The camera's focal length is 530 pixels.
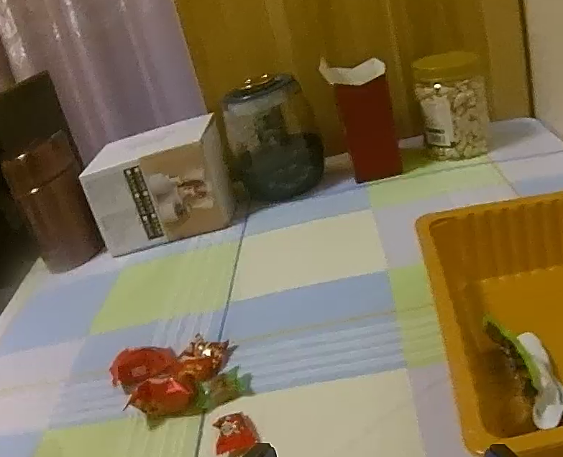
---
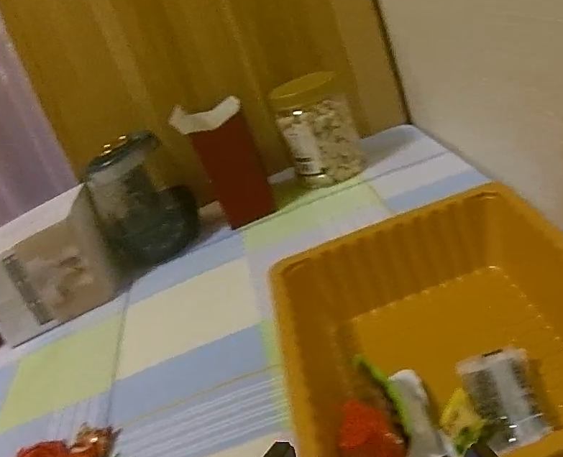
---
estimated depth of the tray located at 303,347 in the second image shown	36 centimeters
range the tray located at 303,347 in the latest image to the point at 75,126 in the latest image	57 centimeters
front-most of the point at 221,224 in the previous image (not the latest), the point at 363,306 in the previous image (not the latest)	the point at 363,306 in the previous image (not the latest)
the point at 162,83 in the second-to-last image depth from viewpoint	168 centimeters
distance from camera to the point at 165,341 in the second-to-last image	55 centimeters
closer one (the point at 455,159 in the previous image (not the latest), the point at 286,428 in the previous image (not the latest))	the point at 286,428 in the previous image (not the latest)
